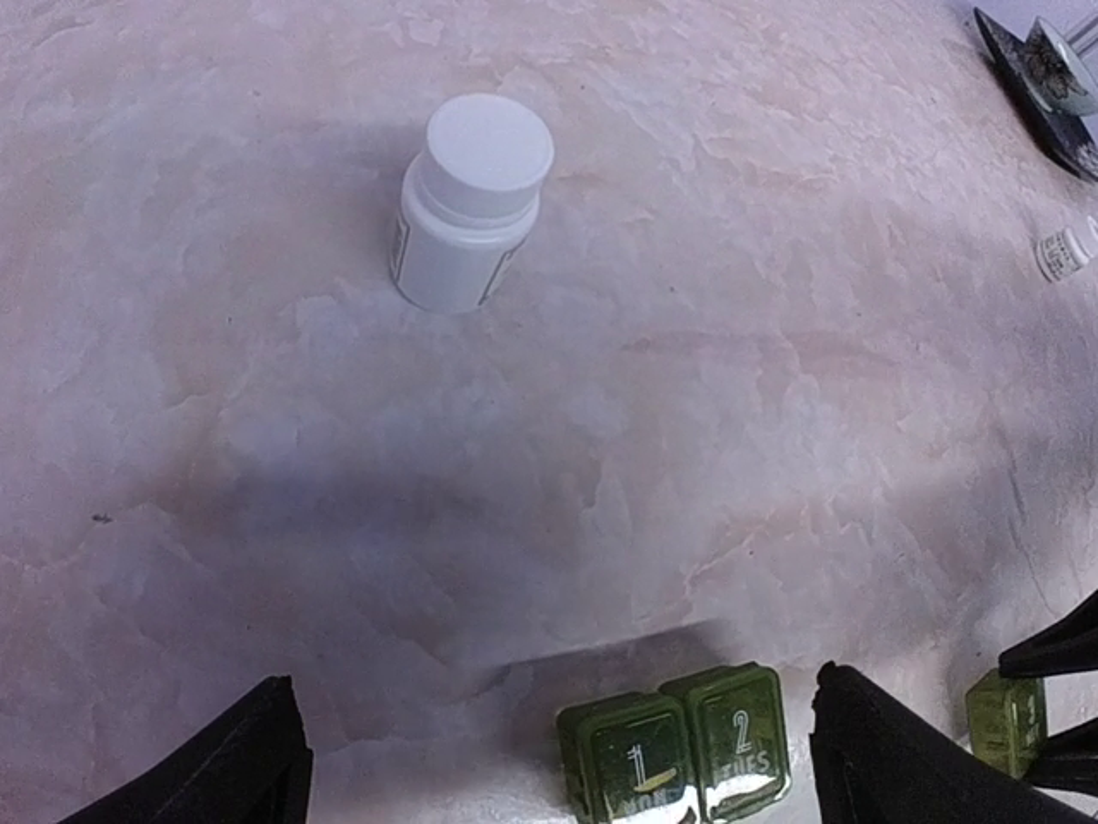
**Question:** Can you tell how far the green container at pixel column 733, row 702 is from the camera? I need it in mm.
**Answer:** 137 millimetres

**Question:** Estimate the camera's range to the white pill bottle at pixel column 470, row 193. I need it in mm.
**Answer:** 119 millimetres

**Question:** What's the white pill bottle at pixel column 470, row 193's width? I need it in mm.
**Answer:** 32 millimetres

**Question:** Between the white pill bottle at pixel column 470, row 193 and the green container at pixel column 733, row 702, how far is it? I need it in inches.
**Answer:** 5.3 inches

